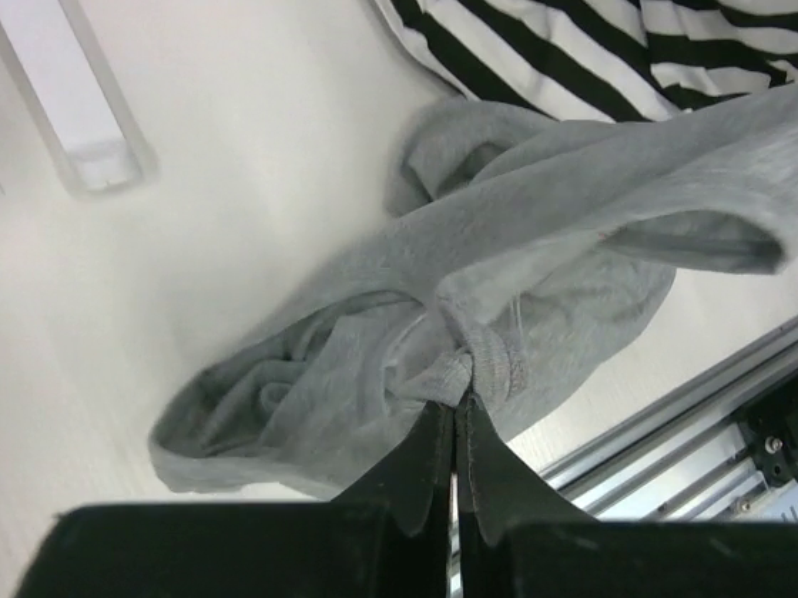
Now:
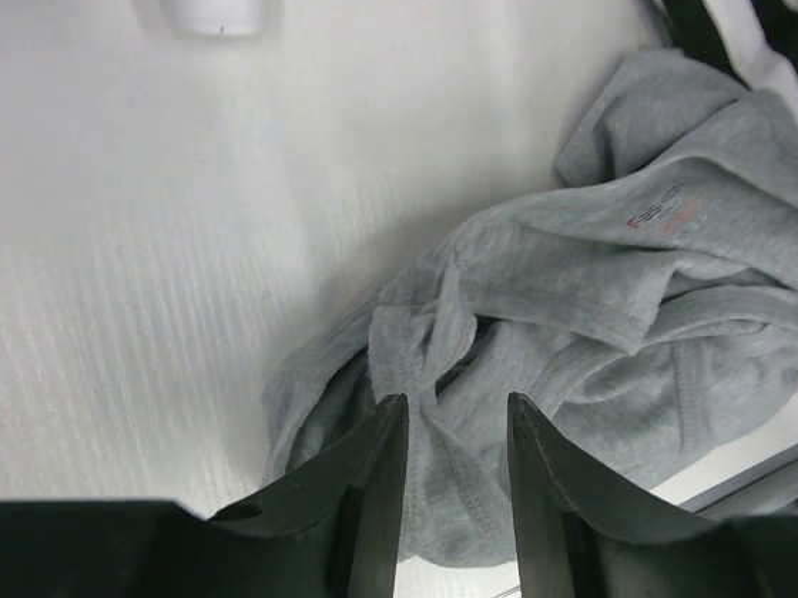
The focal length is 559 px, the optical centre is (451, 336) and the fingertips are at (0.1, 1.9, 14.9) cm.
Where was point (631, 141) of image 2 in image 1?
[428, 169]
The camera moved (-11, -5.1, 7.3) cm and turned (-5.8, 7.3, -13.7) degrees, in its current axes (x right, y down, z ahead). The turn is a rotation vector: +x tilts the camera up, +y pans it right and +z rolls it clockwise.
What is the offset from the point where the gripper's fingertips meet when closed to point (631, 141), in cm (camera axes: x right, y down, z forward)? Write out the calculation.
Same point in image 1: (428, 169)
Lens distortion: small
With the camera's turn undone = (428, 169) rotated by (5.8, -7.3, 13.7) degrees = (404, 94)
Parallax in x = 404 - 631 = -227 px
Pixels from centre = 404 - 451 = -47 px
Depth = (focal length * move right - pixels from centre * move ahead) / parallax = (559 * (-11) - (-47) * 7.3) / (-227) = (-6149 - (-343.1)) / (-227) = -5805.9 / (-227) = 25.6 cm
Right of the camera = (x - centre x) * depth / focal length = (631 - 451) * 25.6 / 559 = 8.2 cm
Down from the camera = (y - centre y) * depth / focal length = (141 - 336) * 25.6 / 559 = -8.9 cm
From the fingertips = (right, down, depth) - fingertips = (8.2, -8.9, 25.6) - (0.1, 1.9, 14.9) = (8.1, -10.8, 10.7) cm
Between the fingers? no
